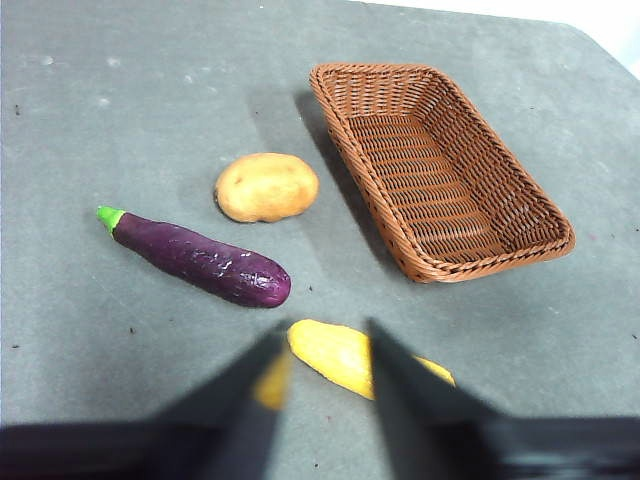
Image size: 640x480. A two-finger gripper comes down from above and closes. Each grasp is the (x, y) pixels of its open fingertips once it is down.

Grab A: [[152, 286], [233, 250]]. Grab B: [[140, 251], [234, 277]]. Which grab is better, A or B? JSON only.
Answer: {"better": "A", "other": "too_narrow"}

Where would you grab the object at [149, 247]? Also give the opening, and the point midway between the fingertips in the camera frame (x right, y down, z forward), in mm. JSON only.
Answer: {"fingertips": [[169, 304], [205, 230]], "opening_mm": 78, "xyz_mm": [-114, 20, 372]}

